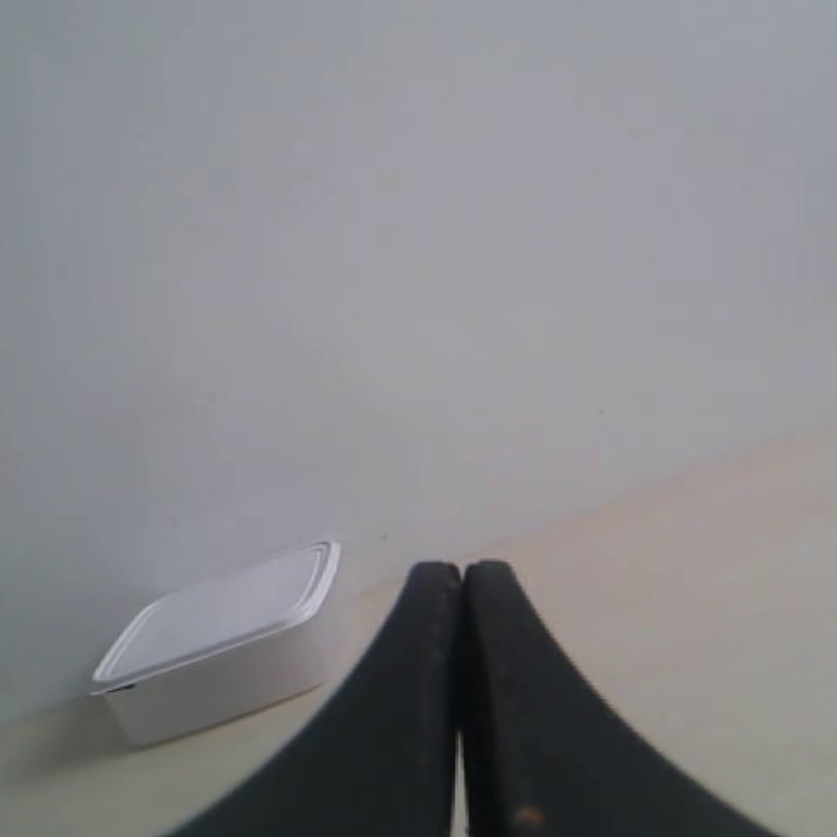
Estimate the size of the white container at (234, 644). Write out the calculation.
True size ≈ 18.7 cm
Edges: (93, 692), (337, 609)
Size in pixels = sqrt((337 - 93)^2 + (692 - 609)^2) = 258 px
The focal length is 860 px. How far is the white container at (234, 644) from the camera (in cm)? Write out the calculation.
Distance from the camera = focal length * true size / size in pixels = 860 * 18.7 / 258 = 62.3 cm
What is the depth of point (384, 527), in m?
0.723
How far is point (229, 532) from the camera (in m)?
0.718
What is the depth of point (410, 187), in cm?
63.2
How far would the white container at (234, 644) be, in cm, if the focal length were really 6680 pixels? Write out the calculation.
Distance from the camera = focal length * true size / size in pixels = 6680 * 18.7 / 258 = 484.2 cm
